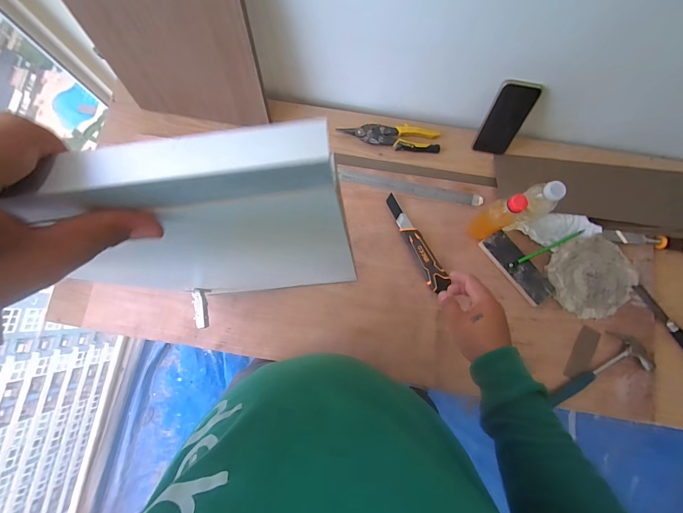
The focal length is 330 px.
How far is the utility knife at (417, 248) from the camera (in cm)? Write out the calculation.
Opposite edges: (386, 199), (447, 289)
True span parallel to the image plane ≈ 24.1 cm
Span in pixels = √((447 - 386)² + (289 - 199)²) = 109 px
Distance = focal length · true span / span in pixels = 330 · 24.1 / 109 = 73.0 cm
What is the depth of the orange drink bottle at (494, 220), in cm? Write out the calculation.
Opposite edges: (468, 233), (528, 199)
True span parallel to the image plane ≈ 13.8 cm
Span in pixels = √((528 - 468)² + (233 - 199)²) = 69 px
Distance = focal length · true span / span in pixels = 330 · 13.8 / 69 = 66.0 cm
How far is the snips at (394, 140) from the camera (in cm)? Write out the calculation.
Opposite edges: (337, 128), (439, 138)
True span parallel to the image plane ≈ 24.3 cm
Span in pixels = √((439 - 337)² + (138 - 128)²) = 102 px
Distance = focal length · true span / span in pixels = 330 · 24.3 / 102 = 78.6 cm
